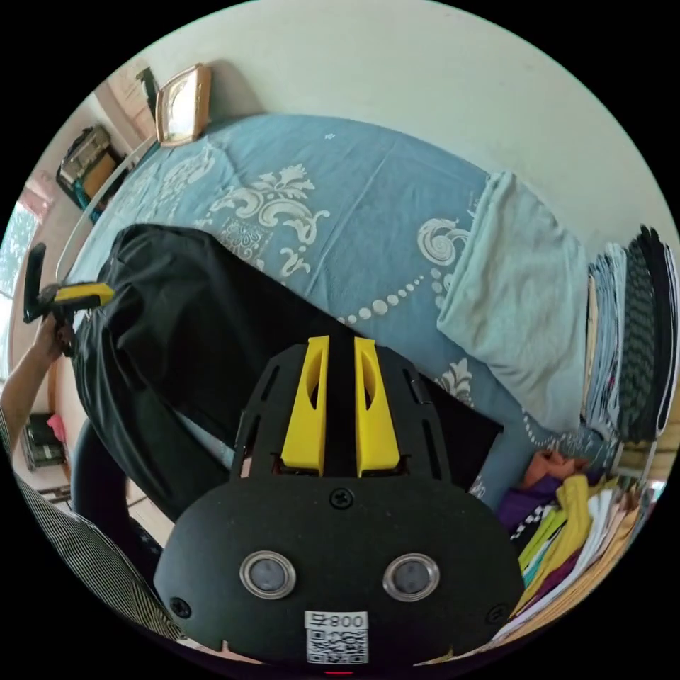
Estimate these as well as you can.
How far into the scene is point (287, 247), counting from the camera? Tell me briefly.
Looking through the camera, point (287, 247) is about 269 millimeters away.
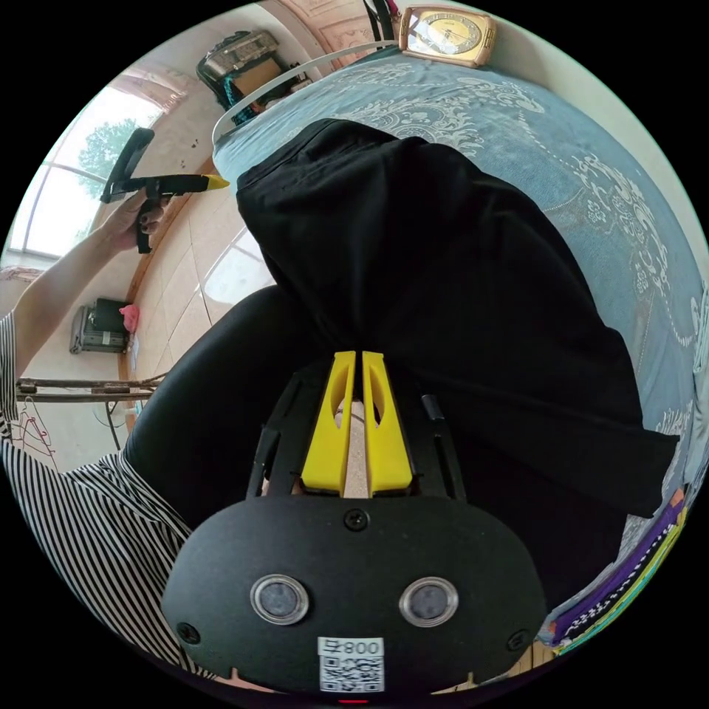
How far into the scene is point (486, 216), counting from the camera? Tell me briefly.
Looking through the camera, point (486, 216) is about 165 millimeters away.
